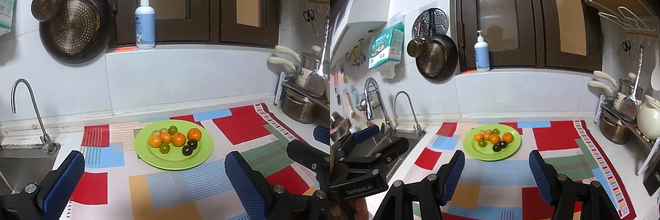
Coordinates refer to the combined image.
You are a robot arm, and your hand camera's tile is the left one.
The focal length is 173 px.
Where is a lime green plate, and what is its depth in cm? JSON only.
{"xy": [202, 157], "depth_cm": 41.0}
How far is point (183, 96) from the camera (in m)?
0.595
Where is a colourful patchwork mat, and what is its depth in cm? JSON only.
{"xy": [171, 216], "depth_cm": 28.2}
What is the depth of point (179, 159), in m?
0.425
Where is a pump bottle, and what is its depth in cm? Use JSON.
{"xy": [145, 25], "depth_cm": 47.5}
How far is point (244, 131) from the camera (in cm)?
52.2
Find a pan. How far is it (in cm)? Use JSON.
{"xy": [75, 25], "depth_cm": 39.1}
